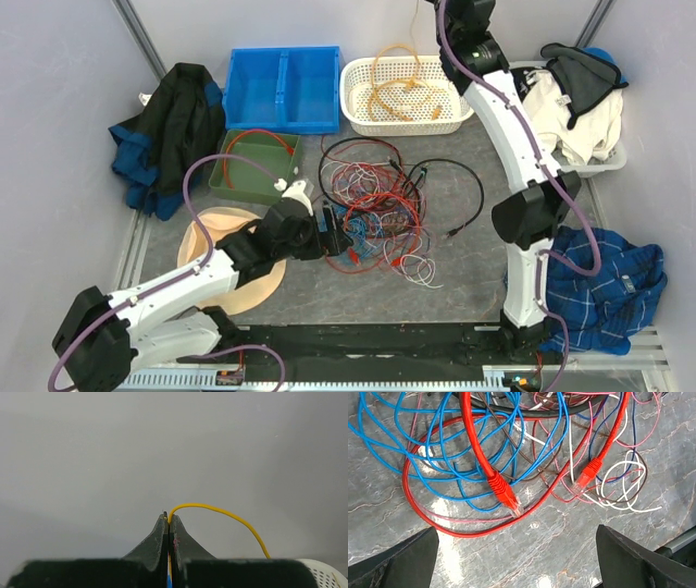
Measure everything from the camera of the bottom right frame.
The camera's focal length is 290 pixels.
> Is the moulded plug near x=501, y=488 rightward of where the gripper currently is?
No.
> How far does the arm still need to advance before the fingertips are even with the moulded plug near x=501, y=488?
Around 2.6 in to go.
